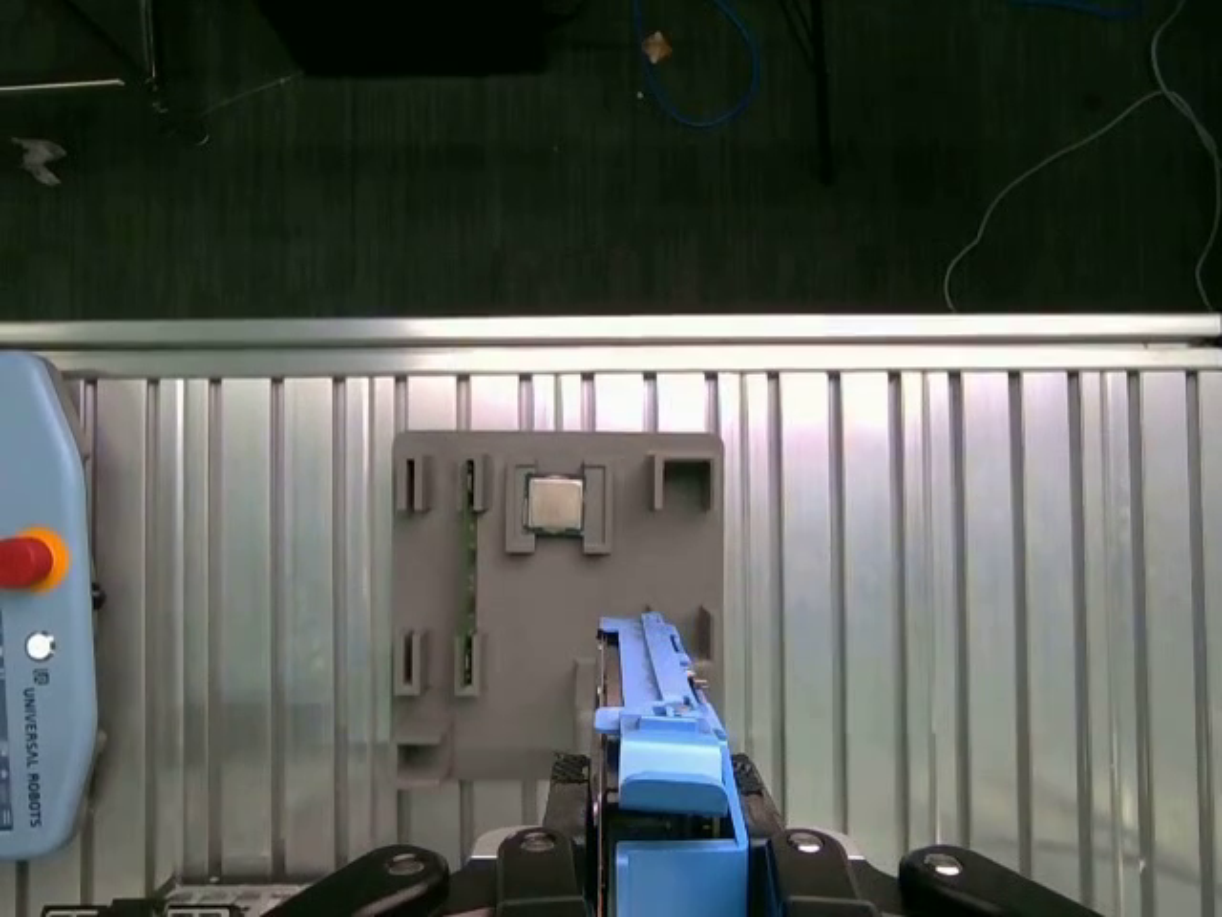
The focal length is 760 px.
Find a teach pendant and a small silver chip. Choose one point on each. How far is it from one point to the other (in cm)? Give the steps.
Teach pendant: at (39, 612), depth ≈ 42.9 cm
Small silver chip: at (556, 501), depth ≈ 45.8 cm
Difference in the image plane ≈ 30.2 cm
Depth difference = 45.8 − 42.9 = 2.9 cm
Distance = √(difference in the image plane² + depth difference²) = √(30.2² + 2.9²) = 30.3 cm
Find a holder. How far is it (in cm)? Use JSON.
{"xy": [556, 612], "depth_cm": 46.9}
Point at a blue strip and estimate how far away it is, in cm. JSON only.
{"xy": [653, 717], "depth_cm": 13.7}
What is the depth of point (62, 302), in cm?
127.4
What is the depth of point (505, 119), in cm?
129.0
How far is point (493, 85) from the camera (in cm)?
129.1
